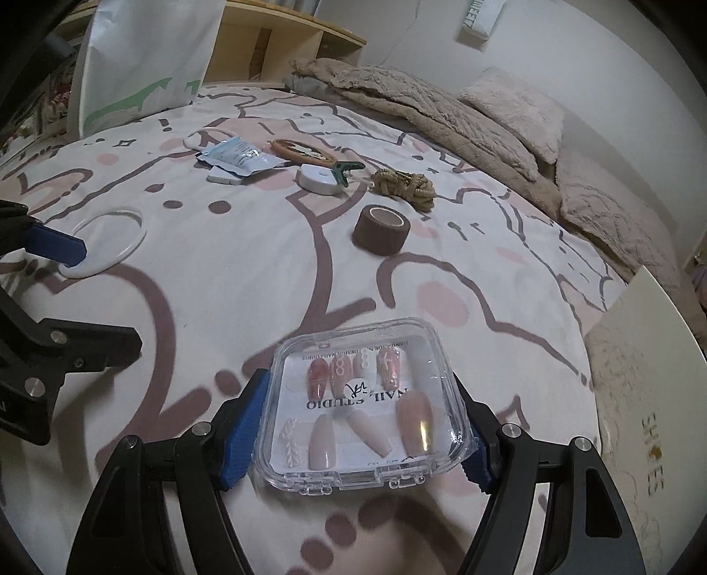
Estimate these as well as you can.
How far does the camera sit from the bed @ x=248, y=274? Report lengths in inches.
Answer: around 6.1 inches
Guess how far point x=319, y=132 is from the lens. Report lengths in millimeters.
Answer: around 429 millimeters
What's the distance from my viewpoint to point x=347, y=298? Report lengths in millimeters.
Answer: around 165 millimeters
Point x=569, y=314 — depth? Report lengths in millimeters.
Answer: around 246 millimeters
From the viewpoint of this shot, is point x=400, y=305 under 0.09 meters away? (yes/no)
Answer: no
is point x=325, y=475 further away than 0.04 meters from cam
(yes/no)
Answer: yes
